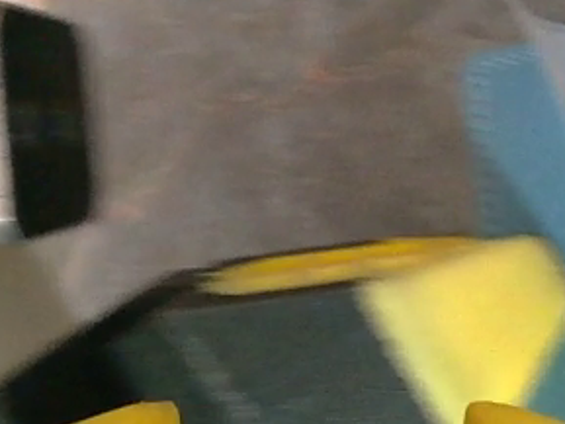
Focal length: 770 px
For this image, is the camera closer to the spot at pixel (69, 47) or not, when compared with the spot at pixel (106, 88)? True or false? True
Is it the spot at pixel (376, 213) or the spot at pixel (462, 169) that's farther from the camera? spot at pixel (376, 213)
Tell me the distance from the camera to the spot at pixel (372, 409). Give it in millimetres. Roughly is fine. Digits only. 123
